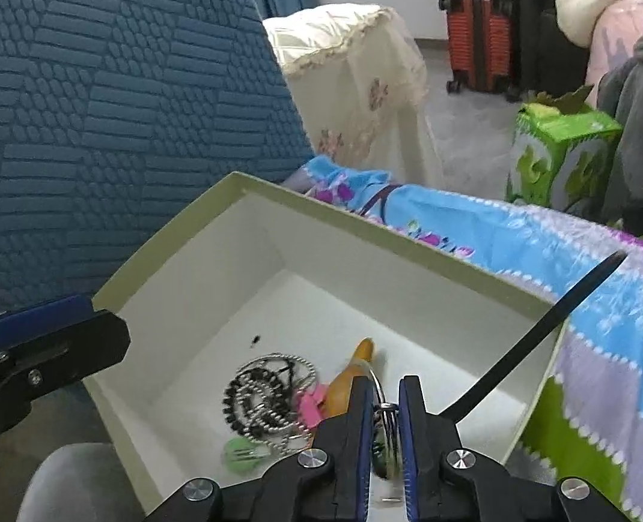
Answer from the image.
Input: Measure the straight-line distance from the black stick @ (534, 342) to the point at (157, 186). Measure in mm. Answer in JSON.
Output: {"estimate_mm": 283}
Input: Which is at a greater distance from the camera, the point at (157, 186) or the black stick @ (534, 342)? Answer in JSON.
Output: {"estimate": "point at (157, 186)"}
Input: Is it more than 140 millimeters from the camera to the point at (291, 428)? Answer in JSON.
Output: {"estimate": true}
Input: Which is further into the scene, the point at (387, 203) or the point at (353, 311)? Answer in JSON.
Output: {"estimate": "point at (387, 203)"}
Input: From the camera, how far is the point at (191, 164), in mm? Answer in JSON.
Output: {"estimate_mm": 298}
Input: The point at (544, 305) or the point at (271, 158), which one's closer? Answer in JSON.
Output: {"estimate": "point at (544, 305)"}
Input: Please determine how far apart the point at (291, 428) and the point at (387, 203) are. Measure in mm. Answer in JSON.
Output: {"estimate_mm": 218}
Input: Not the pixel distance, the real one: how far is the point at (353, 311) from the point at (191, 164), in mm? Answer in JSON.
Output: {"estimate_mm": 185}
